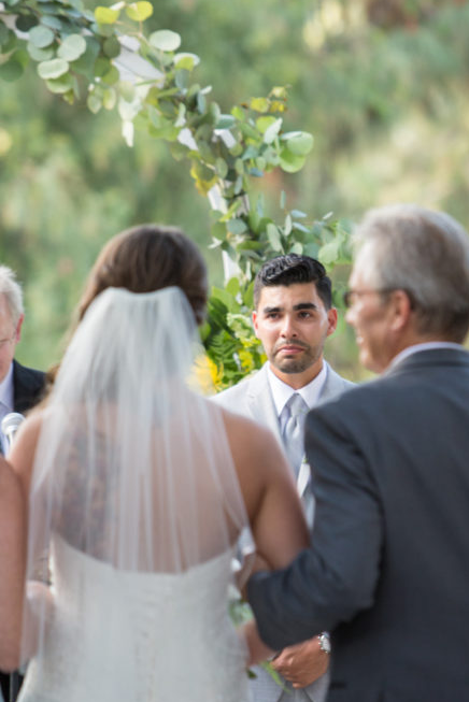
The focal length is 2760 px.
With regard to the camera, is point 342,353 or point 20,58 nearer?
point 20,58

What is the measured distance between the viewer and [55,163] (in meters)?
24.5

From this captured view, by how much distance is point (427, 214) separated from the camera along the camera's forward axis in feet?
18.1

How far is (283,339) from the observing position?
8.92m

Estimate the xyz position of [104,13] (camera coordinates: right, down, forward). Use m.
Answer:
(-0.44, -1.16, 9.48)

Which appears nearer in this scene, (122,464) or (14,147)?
(122,464)

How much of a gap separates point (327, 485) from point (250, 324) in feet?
15.5

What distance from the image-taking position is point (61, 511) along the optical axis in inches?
226

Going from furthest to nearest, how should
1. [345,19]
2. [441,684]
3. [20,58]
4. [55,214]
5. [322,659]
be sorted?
[345,19], [55,214], [20,58], [322,659], [441,684]

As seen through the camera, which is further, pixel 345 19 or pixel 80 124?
pixel 345 19

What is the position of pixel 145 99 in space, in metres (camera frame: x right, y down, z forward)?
(-0.32, -0.90, 9.87)

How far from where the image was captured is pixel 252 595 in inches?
220

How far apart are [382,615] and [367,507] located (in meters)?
0.21

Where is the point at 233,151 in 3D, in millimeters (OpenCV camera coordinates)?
(-2, -741, 10224)

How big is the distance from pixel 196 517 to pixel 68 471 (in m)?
0.28

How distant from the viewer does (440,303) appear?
5457 mm

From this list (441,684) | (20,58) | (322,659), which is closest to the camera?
(441,684)

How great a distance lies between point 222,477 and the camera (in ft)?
18.9

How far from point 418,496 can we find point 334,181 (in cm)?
2408

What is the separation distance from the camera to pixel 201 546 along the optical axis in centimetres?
578

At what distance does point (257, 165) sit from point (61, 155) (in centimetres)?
1437

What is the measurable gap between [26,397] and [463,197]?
74.7ft

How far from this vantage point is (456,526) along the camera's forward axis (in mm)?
5197
